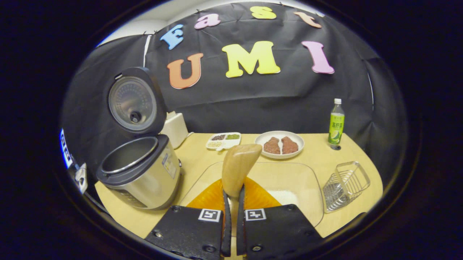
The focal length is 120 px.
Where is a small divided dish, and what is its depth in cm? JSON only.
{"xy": [224, 141], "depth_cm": 56.4}
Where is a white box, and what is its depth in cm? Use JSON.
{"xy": [175, 126], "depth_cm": 57.4}
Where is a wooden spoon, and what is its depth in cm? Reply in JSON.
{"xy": [238, 167], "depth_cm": 9.2}
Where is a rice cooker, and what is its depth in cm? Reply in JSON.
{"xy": [141, 173], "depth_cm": 14.4}
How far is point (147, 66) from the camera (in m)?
0.650
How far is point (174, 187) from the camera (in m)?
0.229
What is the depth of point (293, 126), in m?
0.691
